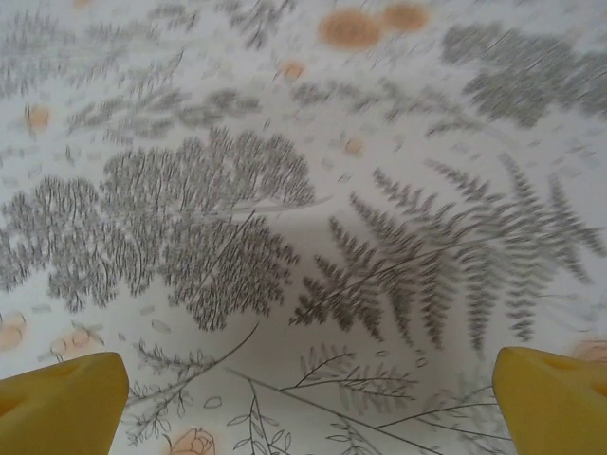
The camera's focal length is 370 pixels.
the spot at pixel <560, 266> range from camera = 176 mm
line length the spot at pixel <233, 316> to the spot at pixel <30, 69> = 196 mm
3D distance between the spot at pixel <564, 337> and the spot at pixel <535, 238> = 48 mm
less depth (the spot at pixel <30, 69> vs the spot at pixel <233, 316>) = the spot at pixel <233, 316>
